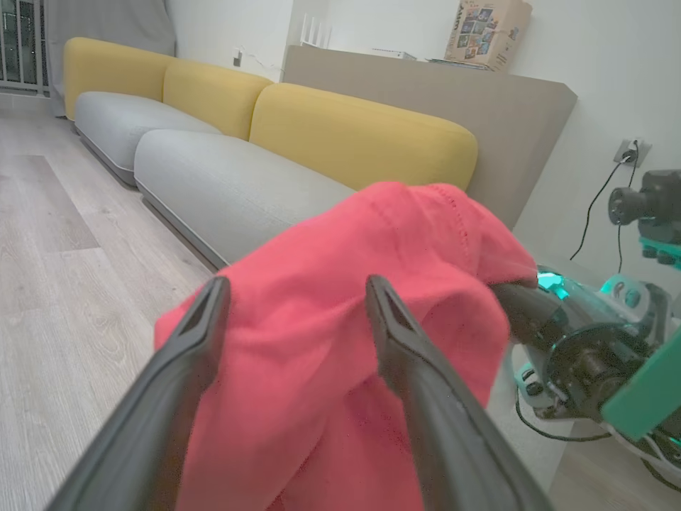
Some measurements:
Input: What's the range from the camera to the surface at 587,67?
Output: 1.31 m
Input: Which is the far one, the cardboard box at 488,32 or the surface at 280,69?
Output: the surface at 280,69
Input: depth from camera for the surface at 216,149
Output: 1.34 m
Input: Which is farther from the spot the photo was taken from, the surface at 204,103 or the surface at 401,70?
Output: the surface at 204,103
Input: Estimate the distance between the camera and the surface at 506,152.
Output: 1.29 m
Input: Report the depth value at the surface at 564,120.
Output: 1.33 m
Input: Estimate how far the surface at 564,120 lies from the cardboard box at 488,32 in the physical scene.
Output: 0.47 m
